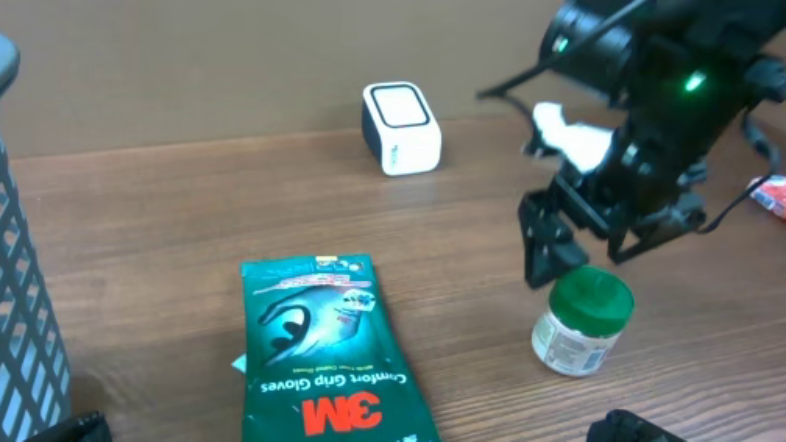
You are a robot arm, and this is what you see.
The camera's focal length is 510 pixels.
What's the minimum gripper opening that fits around the green-lidded jar seen at x=591, y=300 (mm)? A rough figure will do. Digits only.
Answer: 61
Next: overall length of the green-lidded jar seen at x=591, y=300. Report lengths in mm. A rough figure will do. Digits only.
Answer: 100
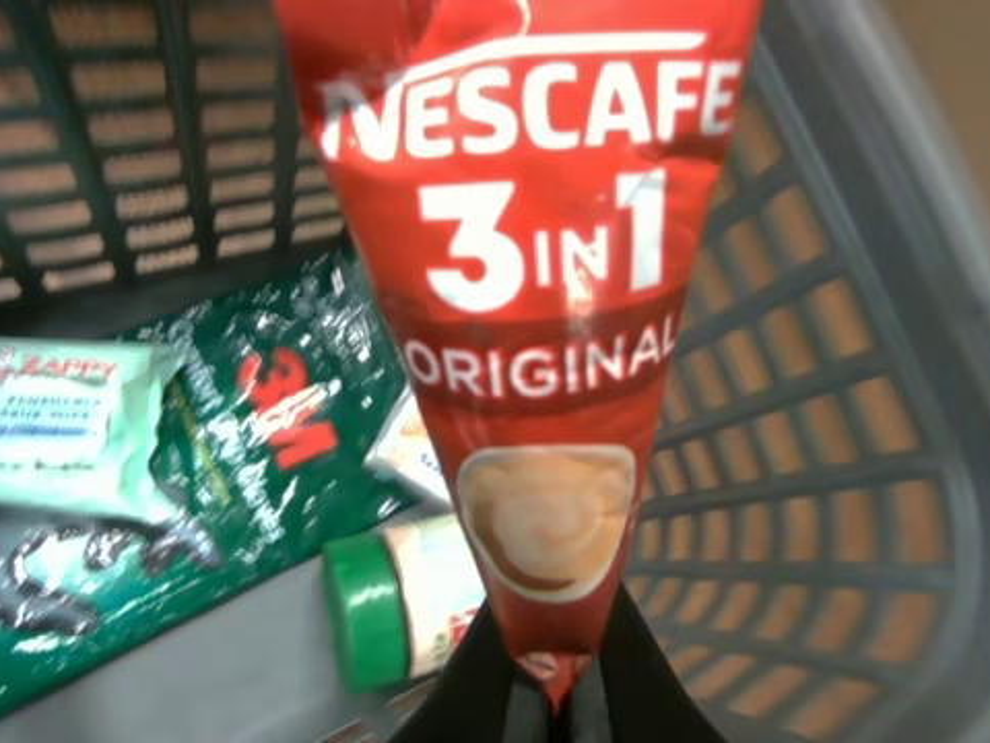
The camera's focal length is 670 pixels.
Next: overall length of the green lid seen at x=368, y=622. Report lengths in mm. A rough figure will do. Digits only.
Answer: 64
